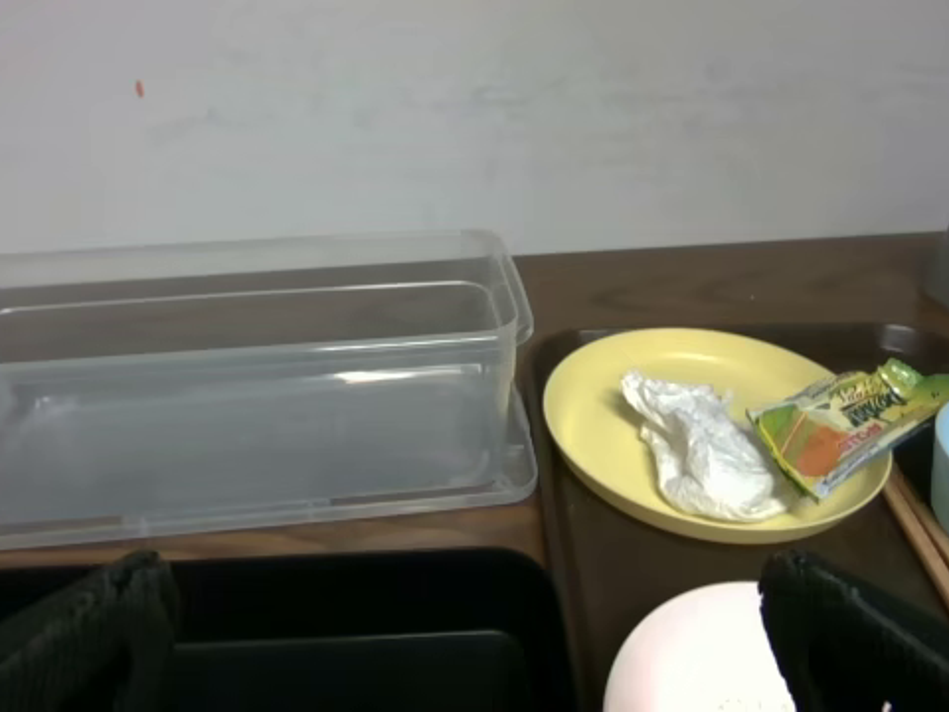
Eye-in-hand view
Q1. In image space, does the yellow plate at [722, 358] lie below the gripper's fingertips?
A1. no

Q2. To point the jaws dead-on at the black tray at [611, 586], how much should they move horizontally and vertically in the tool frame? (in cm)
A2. 6.7 centimetres right, then 14.8 centimetres down

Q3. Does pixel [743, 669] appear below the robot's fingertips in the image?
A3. yes

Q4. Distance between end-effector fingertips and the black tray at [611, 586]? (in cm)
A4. about 21.8 centimetres

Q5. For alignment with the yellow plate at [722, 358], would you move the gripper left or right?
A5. right

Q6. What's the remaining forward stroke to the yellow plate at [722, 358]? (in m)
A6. about 0.315 metres

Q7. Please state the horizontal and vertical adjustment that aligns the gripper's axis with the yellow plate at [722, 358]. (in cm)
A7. 17.2 centimetres right, then 11.7 centimetres down

